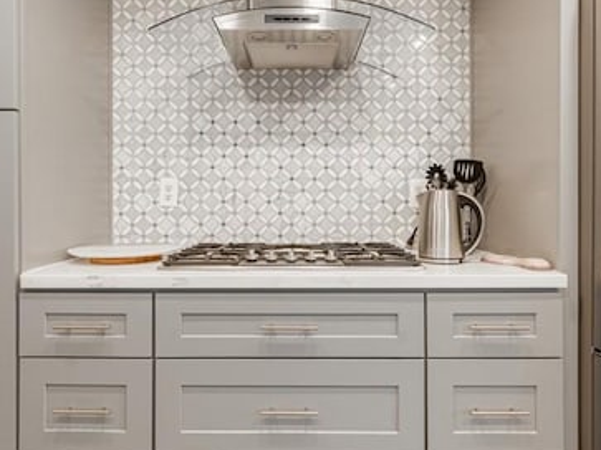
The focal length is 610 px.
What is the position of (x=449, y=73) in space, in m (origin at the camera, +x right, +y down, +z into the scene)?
(0.59, -0.60, 2.43)

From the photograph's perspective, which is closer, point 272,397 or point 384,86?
point 272,397

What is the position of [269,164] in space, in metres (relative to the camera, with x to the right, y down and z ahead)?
(-0.13, -0.24, 2.44)

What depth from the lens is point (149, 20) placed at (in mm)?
2419

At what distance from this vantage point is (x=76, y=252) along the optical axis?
1.91m

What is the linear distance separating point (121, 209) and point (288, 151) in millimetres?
707

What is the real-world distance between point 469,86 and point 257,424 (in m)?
1.54

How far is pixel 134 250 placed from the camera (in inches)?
80.7

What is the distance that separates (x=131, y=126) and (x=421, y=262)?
128 cm

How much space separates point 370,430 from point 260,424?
293 mm

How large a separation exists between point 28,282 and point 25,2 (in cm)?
78

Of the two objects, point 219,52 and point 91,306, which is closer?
point 91,306

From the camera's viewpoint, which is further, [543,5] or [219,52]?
[219,52]

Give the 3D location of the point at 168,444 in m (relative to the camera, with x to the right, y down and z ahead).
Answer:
(-0.35, 0.59, 1.66)

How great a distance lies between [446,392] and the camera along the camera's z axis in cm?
165

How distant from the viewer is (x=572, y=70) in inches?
66.3

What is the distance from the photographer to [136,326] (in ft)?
5.43

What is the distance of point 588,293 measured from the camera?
1678 mm

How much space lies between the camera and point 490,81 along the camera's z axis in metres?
2.21

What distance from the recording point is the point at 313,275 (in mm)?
1641

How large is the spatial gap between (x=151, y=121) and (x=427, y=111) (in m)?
1.10
